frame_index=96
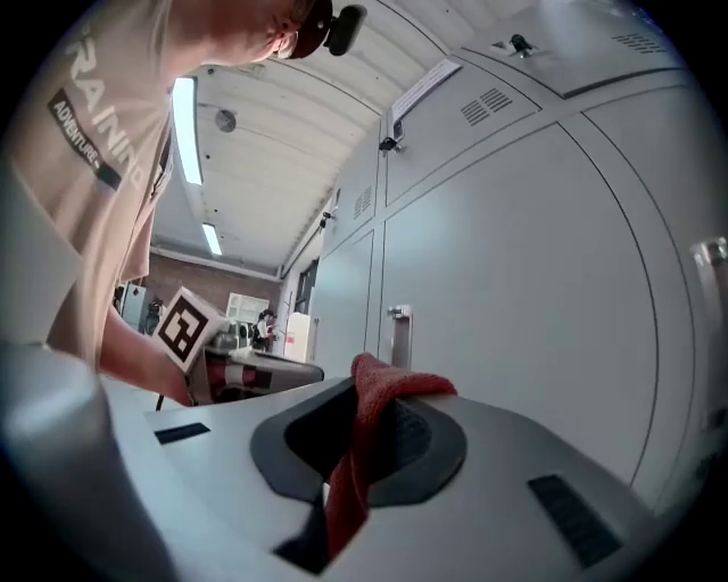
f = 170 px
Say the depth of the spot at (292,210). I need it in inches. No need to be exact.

Approximately 91 inches

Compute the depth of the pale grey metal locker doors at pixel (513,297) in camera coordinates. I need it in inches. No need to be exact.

Approximately 4 inches

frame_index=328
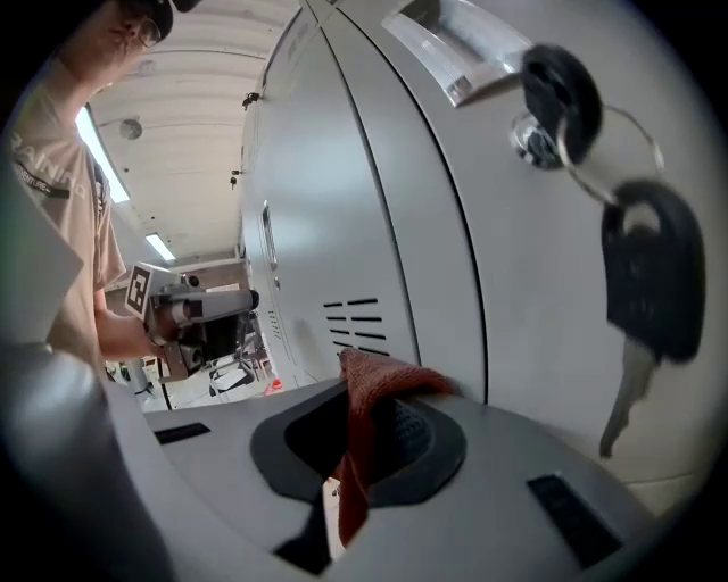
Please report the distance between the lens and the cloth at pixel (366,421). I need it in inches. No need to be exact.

Approximately 3 inches

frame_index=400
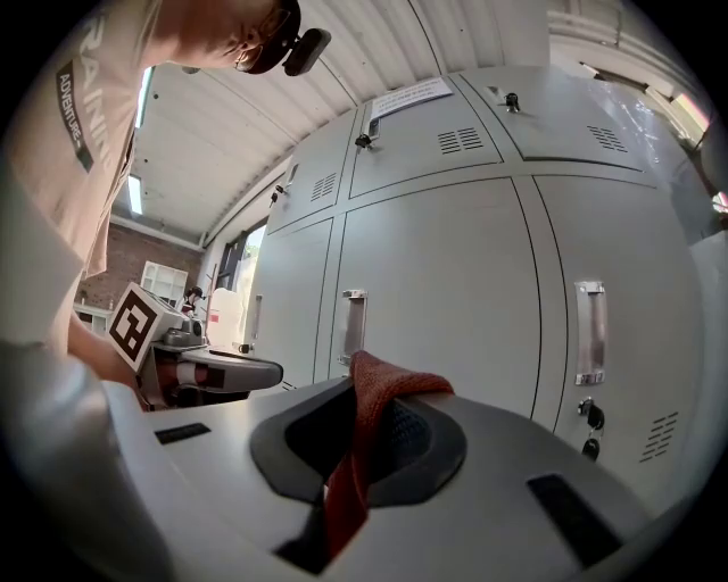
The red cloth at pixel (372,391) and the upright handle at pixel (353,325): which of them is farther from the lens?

The upright handle

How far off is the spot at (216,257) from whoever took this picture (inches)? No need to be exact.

Approximately 108 inches

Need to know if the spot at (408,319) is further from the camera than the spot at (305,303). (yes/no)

No

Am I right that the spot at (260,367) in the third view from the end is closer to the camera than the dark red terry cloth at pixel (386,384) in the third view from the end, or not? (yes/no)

No

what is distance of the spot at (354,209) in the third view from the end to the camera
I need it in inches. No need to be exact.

Approximately 16 inches

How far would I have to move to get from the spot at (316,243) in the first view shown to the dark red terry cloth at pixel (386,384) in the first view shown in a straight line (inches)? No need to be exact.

Approximately 112 inches

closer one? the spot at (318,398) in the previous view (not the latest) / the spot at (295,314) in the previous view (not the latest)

The spot at (318,398) in the previous view (not the latest)

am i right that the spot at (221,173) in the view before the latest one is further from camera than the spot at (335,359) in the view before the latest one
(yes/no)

Yes

